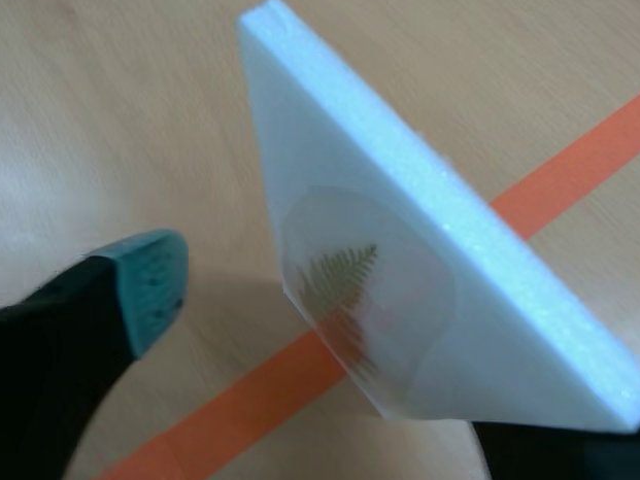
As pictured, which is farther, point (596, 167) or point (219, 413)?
point (596, 167)

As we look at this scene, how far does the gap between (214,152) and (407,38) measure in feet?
0.358

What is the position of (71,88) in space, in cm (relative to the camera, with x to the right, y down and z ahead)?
(-12.2, -7.5, 19.7)

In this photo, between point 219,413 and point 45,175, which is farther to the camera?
point 45,175

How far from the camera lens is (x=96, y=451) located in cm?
13.8

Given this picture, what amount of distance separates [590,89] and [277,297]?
0.552 ft

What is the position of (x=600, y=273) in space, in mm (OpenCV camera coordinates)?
(106, 13, 149)

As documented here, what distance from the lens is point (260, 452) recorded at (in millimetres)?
135

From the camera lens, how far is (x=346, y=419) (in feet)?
0.449

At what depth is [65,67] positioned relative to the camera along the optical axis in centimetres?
20.2

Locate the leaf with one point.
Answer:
(340, 277)

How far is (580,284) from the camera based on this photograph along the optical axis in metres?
0.148

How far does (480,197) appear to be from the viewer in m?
0.163

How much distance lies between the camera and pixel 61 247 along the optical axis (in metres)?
0.166

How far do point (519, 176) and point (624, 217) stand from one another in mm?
43

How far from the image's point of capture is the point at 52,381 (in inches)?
3.04

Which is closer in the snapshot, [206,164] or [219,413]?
[219,413]

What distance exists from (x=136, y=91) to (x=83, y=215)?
0.218ft
